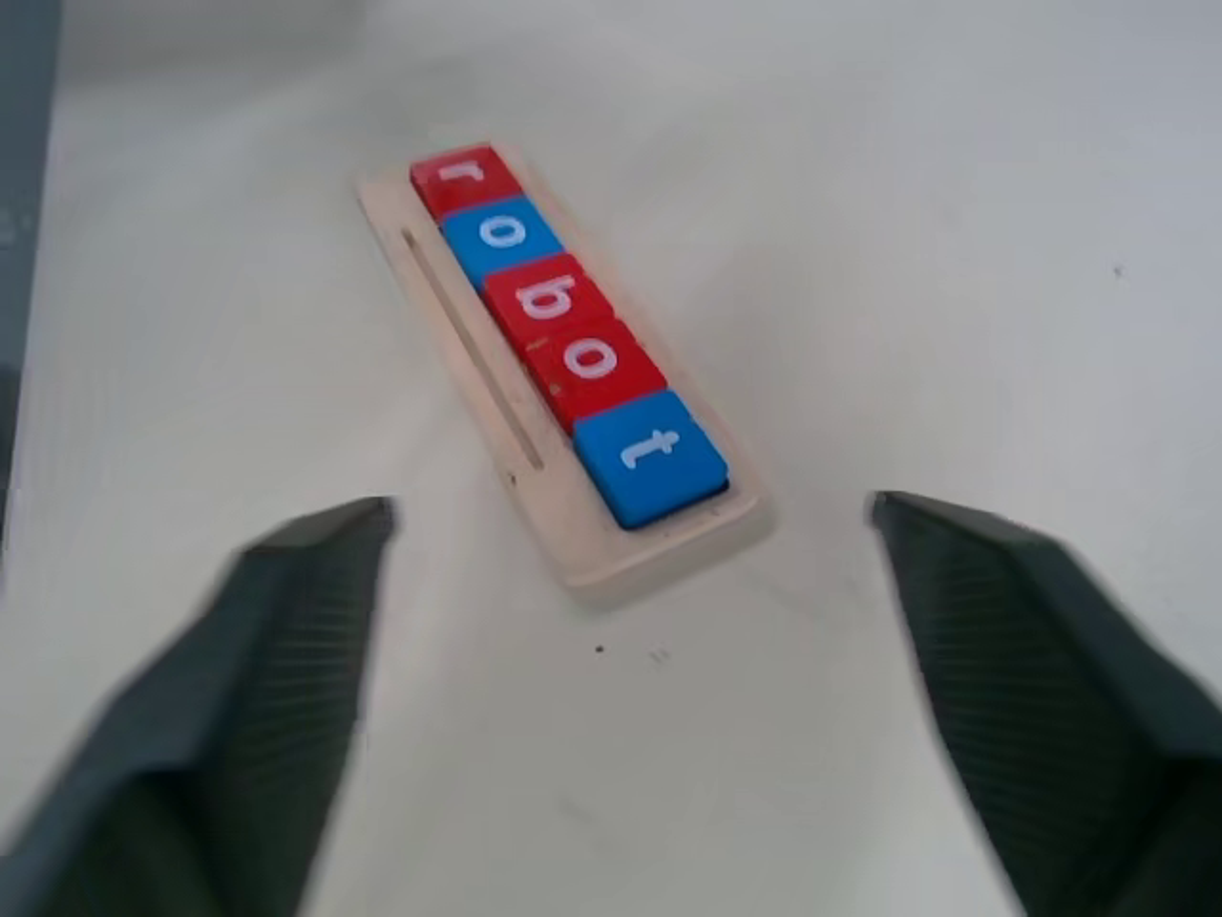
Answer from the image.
Q1. On a slide of this picture viewed from its printed side, which way from the blue block at (652, 463) is the thin groove, right or left?
A1. left

Q2. In this photo, which edge of the thin groove faces toward the blue block at (652, 463): left or right?
A2. right

Q3. Reading the image from its top edge downward, does the thin groove come after the blue block at (652, 463)?
A3. no

Q4. With y pointing up, when moving the mouse from the blue block at (652, 463) to the thin groove, is the vertical offset negative or positive?
A4. positive

